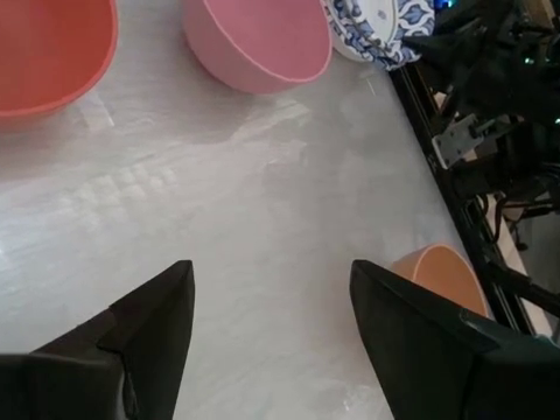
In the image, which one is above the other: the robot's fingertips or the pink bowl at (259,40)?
the pink bowl at (259,40)
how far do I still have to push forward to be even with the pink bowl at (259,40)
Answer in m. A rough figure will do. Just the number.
0.35
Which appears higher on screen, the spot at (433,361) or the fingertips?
the fingertips
